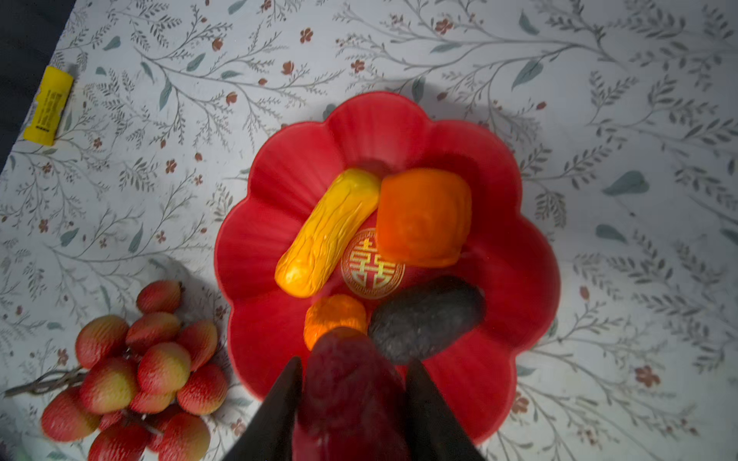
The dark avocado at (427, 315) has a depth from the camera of 18 cm.
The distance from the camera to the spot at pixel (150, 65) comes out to 34 cm.
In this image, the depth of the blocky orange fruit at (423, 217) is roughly 17 cm.
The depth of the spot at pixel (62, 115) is 36 cm.
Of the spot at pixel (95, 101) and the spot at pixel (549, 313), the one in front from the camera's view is the spot at pixel (549, 313).
